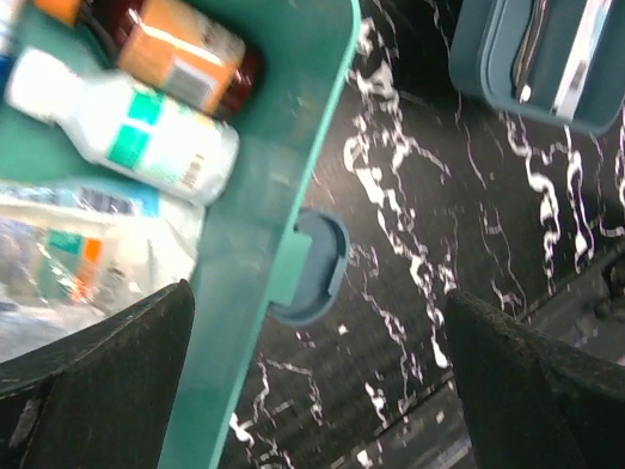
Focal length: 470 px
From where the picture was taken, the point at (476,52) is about 24.2 cm away.
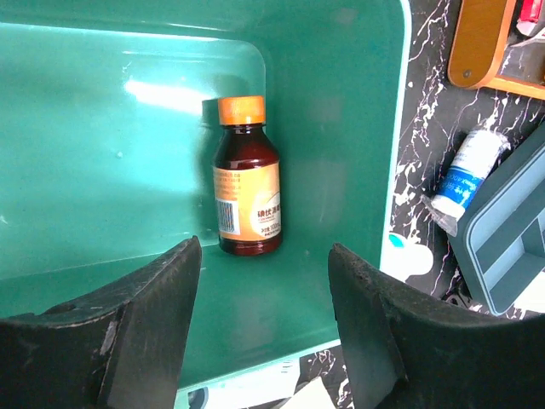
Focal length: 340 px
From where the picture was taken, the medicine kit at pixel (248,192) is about 20.1 cm away.
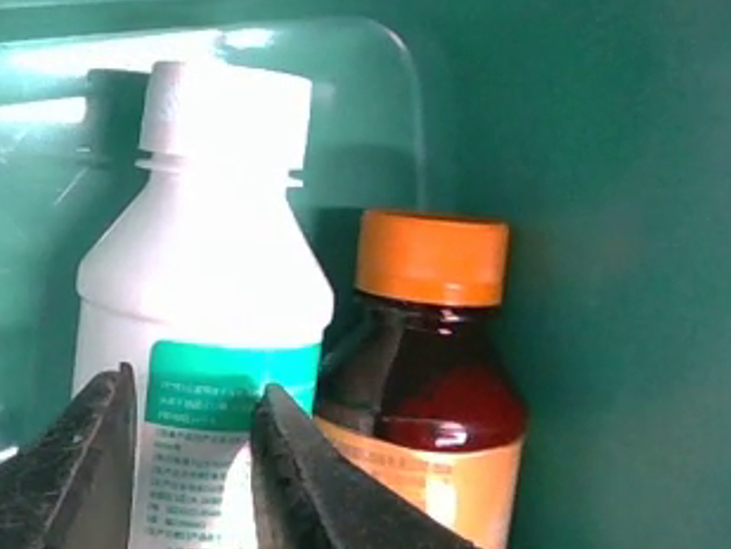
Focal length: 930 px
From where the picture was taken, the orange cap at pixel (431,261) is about 17.6 cm away.
